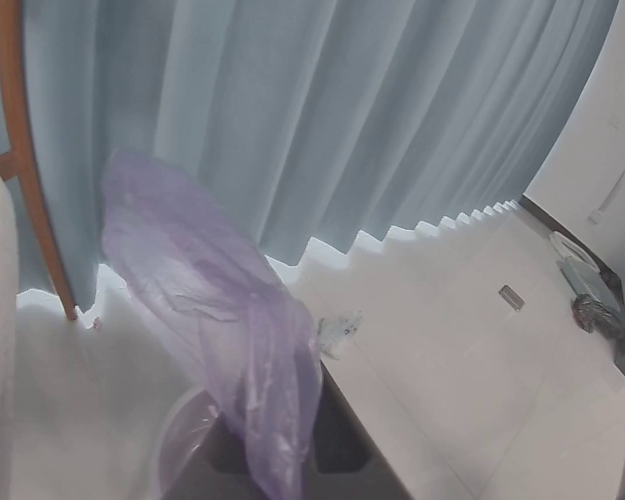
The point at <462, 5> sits 19.6 inches from the camera.
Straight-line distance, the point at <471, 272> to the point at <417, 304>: 16.3 inches.
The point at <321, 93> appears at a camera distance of 21.3 inches.
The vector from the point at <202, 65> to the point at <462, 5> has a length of 23.1 inches.
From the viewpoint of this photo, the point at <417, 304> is 37.3 inches away.
